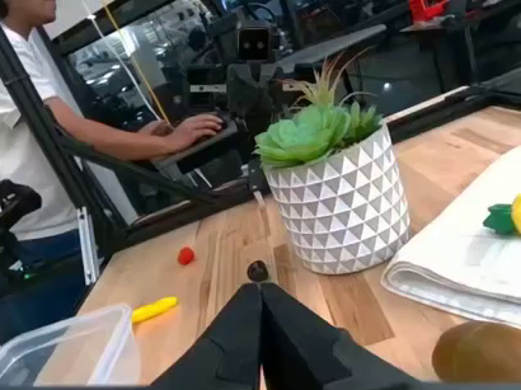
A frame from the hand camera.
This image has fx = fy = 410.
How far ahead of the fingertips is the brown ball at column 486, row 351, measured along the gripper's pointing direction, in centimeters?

9.3 centimeters

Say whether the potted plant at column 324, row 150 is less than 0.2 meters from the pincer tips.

no

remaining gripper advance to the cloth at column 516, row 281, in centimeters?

17.0 centimeters

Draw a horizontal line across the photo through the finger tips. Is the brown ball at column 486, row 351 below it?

yes

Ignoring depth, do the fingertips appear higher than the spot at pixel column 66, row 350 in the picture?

yes

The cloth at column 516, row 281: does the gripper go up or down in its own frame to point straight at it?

down

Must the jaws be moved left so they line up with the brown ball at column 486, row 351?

no

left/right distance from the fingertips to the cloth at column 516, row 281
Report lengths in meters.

right by 0.201 meters

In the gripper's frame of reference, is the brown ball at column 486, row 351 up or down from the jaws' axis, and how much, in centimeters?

down by 8.7 centimeters

